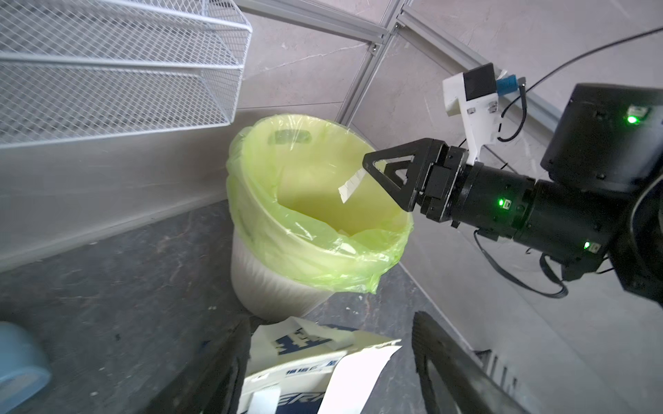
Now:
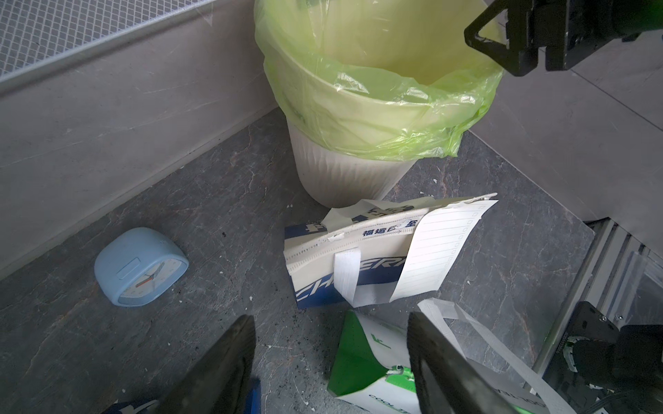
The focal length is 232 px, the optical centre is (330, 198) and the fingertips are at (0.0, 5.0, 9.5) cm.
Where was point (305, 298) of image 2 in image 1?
out of view
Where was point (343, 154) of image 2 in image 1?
[281, 275]
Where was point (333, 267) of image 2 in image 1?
[249, 406]
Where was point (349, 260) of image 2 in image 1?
[267, 399]
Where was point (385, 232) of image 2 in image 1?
[307, 371]
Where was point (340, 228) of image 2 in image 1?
[265, 367]
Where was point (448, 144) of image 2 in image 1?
[369, 283]
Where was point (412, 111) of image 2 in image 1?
[343, 260]
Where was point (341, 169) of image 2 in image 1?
[277, 286]
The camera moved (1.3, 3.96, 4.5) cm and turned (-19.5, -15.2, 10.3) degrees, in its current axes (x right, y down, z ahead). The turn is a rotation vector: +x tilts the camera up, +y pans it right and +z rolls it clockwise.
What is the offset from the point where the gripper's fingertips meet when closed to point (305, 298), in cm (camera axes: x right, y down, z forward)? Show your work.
Match in image 1: out of view, so can't triangulate
Estimated depth ≈ 26.7 cm
Right of the camera ≈ -2.9 cm
Down from the camera ≈ 10.8 cm
From the fingertips = (right, down, depth) - fingertips = (-2.9, 10.8, 26.7) - (0.0, 5.0, 9.5) = (-2.9, 5.8, 17.2) cm
Between the fingers? no
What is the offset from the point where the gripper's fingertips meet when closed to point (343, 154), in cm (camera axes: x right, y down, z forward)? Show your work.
Match in image 1: (281, 275)
Lens distortion: small, but non-square pixels can throw off triangulation
Estimated depth ≈ 28.0 cm
Right of the camera ≈ 1.5 cm
Down from the camera ≈ -5.0 cm
From the fingertips = (right, down, depth) - fingertips = (1.5, -5.0, 28.0) - (0.0, 5.0, 9.5) = (1.5, -10.0, 18.5) cm
Between the fingers? no
